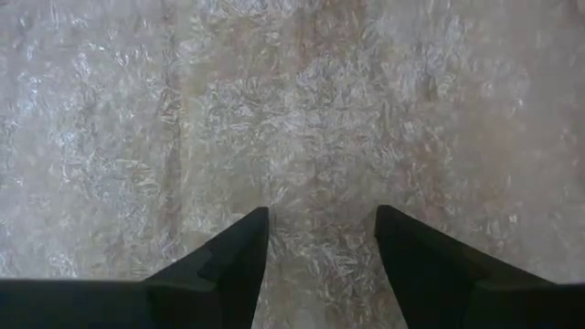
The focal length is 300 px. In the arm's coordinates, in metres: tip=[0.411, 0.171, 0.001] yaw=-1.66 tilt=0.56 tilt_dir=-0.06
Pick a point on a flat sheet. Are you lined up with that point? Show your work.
Flat sheet: at (311, 109)
Going straight down, the gripper lands at: (322, 217)
Gap right in the image ≈ -0.004 m
Gap up in the image ≈ 0.044 m
Image right, in the arm's axes = (cos(yaw), sin(yaw)) = (cos(-1.66), sin(-1.66)) = (-0.089, -0.996)
Image up, in the arm's axes = (-sin(yaw), cos(yaw)) = (0.996, -0.089)
Move = gap right * image right + gap up * image up = -0.004 * (-0.089, -0.996) + 0.044 * (0.996, -0.089) = (0.044, 0.000) m
Target = tip + move = (0.411, 0.171) + (0.044, 0.000) = (0.455, 0.171) m
Length of the move = sqrt(0.044^2 + 0.000^2) = 0.044 m
Lined up (within 0.02 m)? 0.044 >= 0.02, so no
